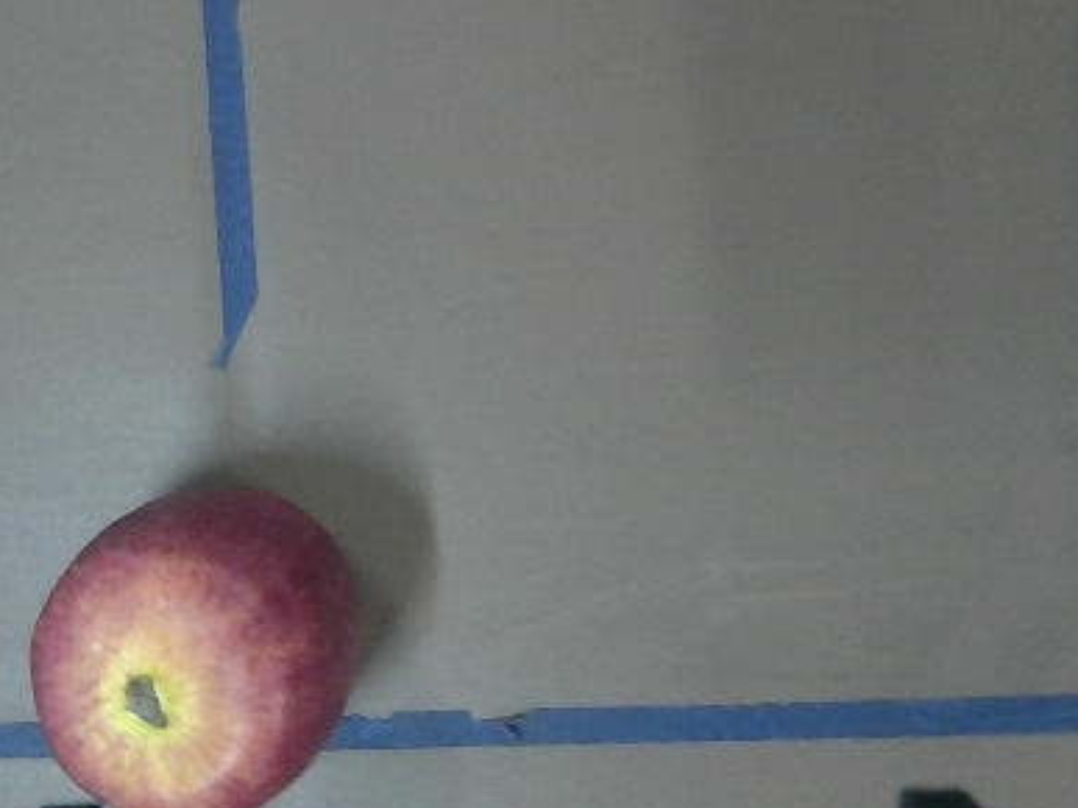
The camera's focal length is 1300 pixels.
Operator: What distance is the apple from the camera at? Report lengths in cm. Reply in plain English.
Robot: Close to 29.0 cm.
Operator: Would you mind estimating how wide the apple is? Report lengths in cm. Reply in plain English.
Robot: The apple: about 8.2 cm.
